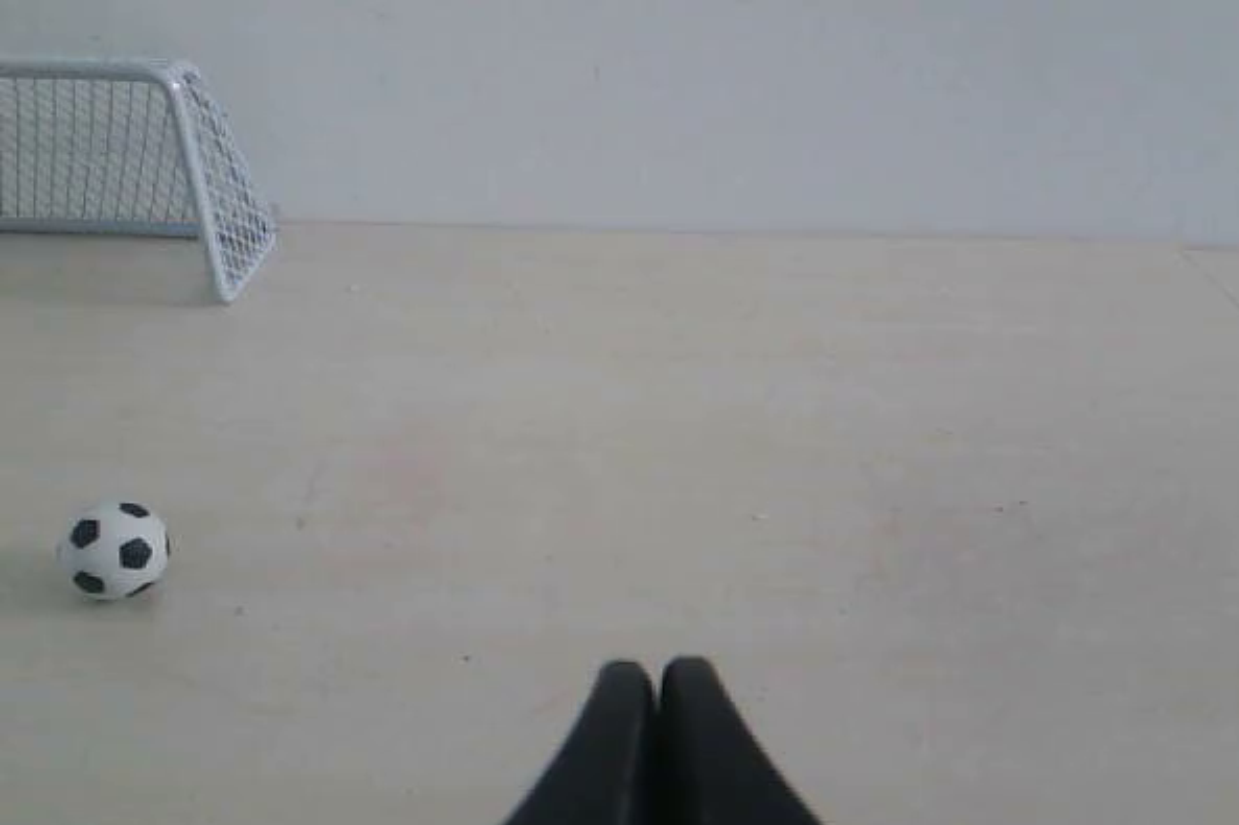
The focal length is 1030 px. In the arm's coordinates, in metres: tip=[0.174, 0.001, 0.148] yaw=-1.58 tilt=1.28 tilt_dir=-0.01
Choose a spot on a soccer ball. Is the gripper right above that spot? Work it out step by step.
Soccer ball: at (118, 550)
Spot straight below the gripper: below the image
Error right in the image: about -0.185 m
Error up in the image: about 0.193 m
Image right, in the arm's axes = (cos(yaw), sin(yaw)) = (cos(-1.58), sin(-1.58)) = (-0.009, -1.000)
Image up, in the arm's axes = (-sin(yaw), cos(yaw)) = (1.000, -0.009)
Move = error right * image right + error up * image up = -0.185 * (-0.009, -1.000) + 0.193 * (1.000, -0.009) = (0.195, 0.183) m
New position = tip + move = (0.174, 0.001) + (0.195, 0.183) = (0.369, 0.184) m
Distance to move = sqrt(0.195^2 + 0.183^2) = 0.267 m
Lined up (within 0.02 m)? 0.267 >= 0.02, so no
